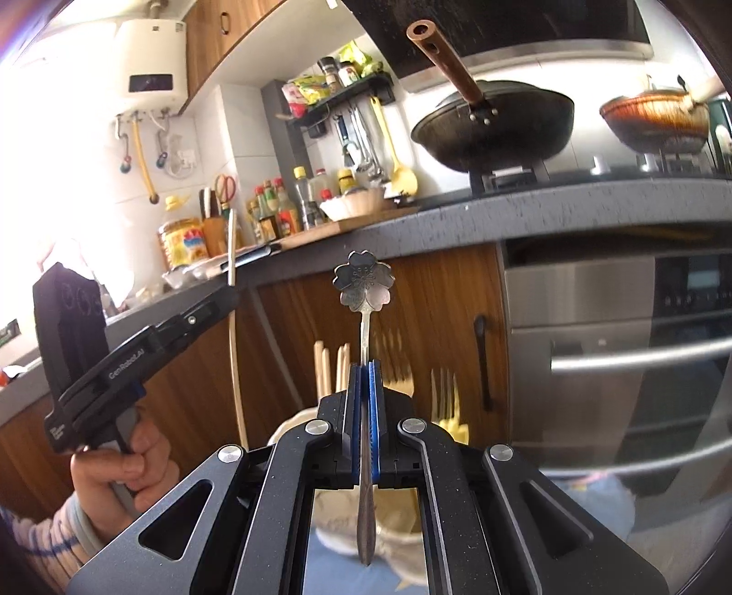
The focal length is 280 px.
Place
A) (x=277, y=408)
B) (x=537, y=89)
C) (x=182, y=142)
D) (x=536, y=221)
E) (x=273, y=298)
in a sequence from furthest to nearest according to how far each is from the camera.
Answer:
(x=182, y=142), (x=277, y=408), (x=273, y=298), (x=537, y=89), (x=536, y=221)

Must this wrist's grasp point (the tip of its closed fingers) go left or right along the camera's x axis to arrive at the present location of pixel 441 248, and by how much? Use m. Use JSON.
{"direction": "right", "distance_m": 0.082}

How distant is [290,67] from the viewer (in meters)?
0.803

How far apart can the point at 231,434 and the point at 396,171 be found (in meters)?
0.854

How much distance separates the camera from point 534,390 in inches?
12.72

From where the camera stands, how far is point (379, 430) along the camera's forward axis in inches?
3.04

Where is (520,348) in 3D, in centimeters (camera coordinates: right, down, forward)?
(19.5, 5.9, 31.6)

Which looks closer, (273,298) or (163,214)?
(273,298)

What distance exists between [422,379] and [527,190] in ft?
1.003

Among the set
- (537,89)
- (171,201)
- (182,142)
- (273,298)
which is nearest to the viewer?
(537,89)

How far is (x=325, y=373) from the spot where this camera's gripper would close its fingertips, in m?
0.110

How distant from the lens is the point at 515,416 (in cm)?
35.1

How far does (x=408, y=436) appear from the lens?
7.4cm

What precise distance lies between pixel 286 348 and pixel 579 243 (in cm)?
56.0

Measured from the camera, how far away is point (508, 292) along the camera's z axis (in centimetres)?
30.3

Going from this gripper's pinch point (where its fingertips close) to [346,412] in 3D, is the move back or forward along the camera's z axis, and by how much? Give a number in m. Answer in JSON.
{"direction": "back", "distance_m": 0.041}

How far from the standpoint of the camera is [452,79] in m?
0.254

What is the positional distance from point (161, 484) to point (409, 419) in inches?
7.71

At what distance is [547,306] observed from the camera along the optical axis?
0.281 meters

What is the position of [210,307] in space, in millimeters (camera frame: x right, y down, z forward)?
(-103, 3, 166)

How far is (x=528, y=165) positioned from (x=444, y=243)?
0.299m

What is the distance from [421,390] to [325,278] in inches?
9.26

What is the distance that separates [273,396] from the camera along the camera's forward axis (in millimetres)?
579

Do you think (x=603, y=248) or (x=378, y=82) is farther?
(x=378, y=82)

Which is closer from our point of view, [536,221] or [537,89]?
[536,221]

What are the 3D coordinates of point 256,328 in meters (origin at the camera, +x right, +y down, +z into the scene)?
(-0.233, 0.055, 0.564)

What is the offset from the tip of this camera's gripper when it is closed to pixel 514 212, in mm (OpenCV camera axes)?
(145, -126, 114)
